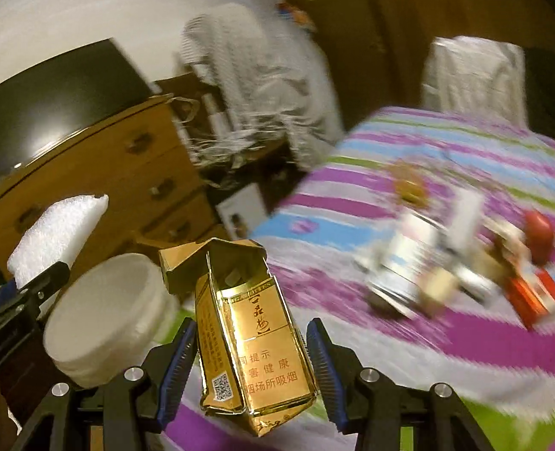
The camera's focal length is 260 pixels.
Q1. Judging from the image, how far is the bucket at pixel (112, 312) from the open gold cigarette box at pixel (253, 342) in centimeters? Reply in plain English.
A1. ~50.5 cm

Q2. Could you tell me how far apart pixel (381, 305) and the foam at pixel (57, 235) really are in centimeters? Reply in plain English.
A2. Roughly 31.5 cm.

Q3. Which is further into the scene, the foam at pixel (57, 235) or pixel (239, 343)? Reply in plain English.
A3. The foam at pixel (57, 235) is deeper.

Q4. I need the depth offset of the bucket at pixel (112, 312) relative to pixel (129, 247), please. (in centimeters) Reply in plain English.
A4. Close to -32.5 cm.

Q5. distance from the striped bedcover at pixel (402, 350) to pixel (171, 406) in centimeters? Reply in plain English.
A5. Close to 21.8 cm.

